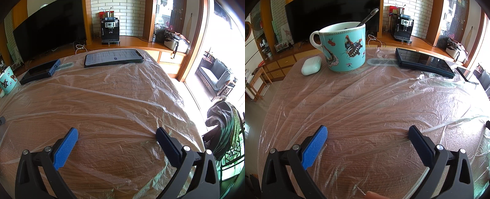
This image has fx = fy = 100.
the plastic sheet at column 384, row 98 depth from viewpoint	13.8 centimetres
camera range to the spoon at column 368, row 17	11.1 centimetres
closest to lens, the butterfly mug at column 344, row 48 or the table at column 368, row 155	the table
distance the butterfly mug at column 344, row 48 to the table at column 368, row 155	15.1 centimetres
